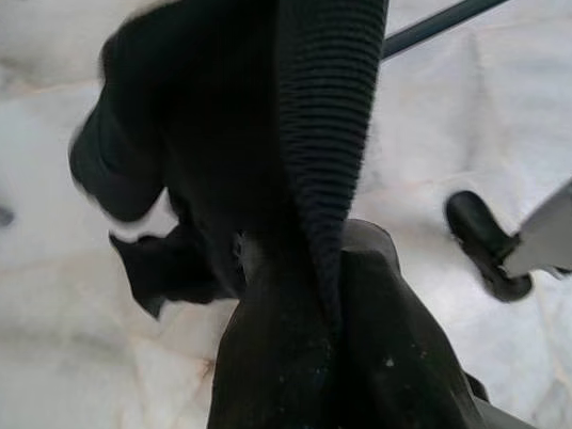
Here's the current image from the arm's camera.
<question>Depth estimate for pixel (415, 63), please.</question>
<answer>Around 72.5cm.</answer>
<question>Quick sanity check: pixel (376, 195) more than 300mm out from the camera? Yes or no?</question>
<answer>yes</answer>
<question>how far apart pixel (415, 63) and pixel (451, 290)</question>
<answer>approx 38.0cm</answer>
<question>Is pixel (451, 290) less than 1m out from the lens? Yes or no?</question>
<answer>yes</answer>
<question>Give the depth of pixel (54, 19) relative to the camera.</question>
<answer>I'd say 79.4cm.</answer>
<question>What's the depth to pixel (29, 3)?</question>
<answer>Its depth is about 79.9cm.</answer>
